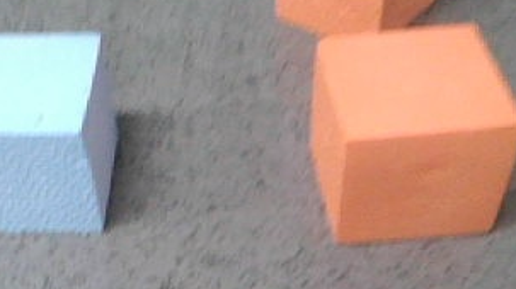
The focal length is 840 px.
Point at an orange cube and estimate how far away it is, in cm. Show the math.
Pixel: (416, 109)
Edge pixels: (409, 30), (426, 236)
Apparent span = √((426 − 409)² + (236 − 30)²) = 207 px
Actual span ≈ 8.1 cm
Distance from the camera = focal length × actual span ÷ apparent span = 840 × 8.1 ÷ 207 = 32.9 cm
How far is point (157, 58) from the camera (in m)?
0.430
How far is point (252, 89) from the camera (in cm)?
40.8
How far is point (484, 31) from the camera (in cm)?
42.0
